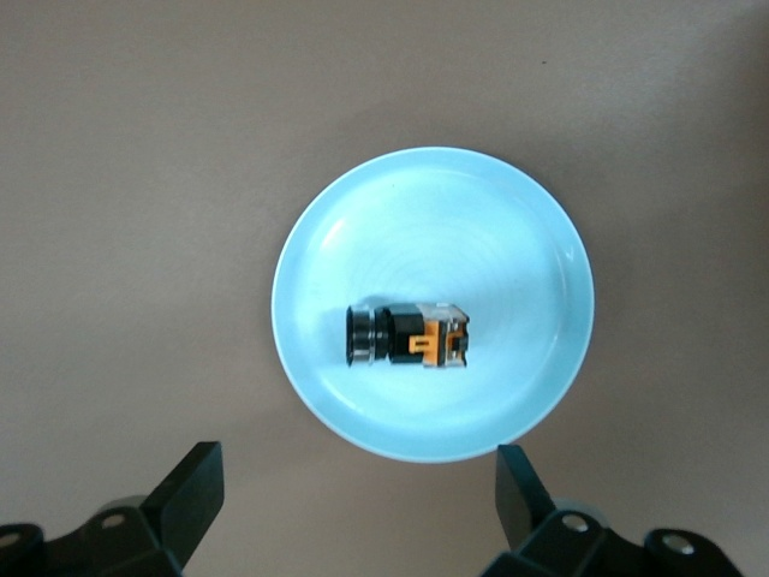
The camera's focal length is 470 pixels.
Q: A person stands in front of the camera, facing it. Which of their hands, right or left, is farther from the plate at <505, 227>?
(A) right
(B) left
A: A
Q: For someone behind the camera facing the same way, is the plate at <505, 227> on their left-hand side?
(A) no
(B) yes
A: A
